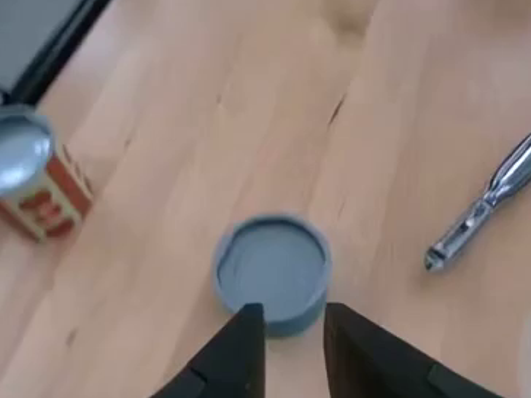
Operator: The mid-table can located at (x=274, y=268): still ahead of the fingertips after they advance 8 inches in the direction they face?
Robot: Nope
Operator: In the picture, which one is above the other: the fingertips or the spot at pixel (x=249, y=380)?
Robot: The fingertips
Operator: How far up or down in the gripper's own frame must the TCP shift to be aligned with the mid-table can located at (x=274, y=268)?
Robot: Down: 1.8 inches
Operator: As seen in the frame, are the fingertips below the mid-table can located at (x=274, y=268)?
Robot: Yep
